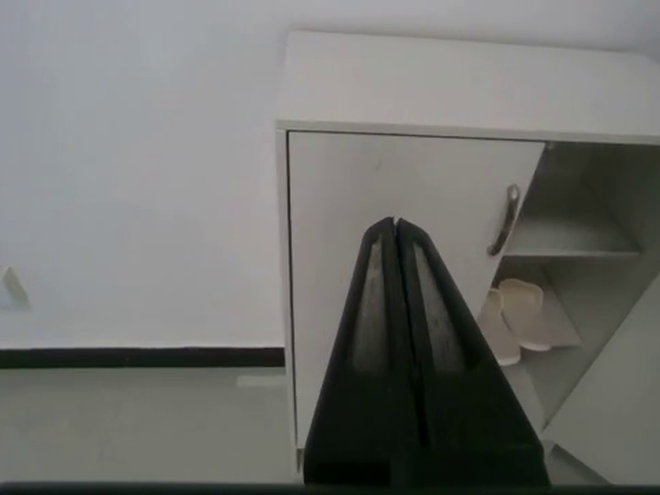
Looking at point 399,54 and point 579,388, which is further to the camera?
point 579,388

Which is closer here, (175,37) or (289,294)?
(289,294)

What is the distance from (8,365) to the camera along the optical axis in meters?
0.91

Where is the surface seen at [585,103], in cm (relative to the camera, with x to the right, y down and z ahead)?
(23.0, -13.0, 39.4)

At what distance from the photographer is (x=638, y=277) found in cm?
52.4

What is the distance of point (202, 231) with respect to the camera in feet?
2.34

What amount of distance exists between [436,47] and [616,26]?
238mm

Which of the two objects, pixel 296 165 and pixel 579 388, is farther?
pixel 579 388

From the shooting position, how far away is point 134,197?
2.210 feet

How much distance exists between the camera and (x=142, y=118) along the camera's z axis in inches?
23.58

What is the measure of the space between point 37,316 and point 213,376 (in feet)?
1.07

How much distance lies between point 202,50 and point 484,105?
13.70 inches

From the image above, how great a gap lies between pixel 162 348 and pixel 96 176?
1.240 ft

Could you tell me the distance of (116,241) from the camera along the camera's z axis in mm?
724

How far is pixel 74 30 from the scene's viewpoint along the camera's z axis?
1.749ft

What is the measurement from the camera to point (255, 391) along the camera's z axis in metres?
0.90

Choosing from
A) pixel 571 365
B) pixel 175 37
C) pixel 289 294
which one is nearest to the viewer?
pixel 289 294

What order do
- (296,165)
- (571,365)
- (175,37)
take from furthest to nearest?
1. (571,365)
2. (175,37)
3. (296,165)

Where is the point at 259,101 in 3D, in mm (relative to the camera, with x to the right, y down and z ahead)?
(-89, -186, 583)

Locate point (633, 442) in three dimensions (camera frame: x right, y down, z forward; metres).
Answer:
(0.431, 0.277, 0.610)

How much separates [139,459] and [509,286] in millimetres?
694

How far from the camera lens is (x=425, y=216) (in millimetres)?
392

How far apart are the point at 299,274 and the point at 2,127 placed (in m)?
0.47
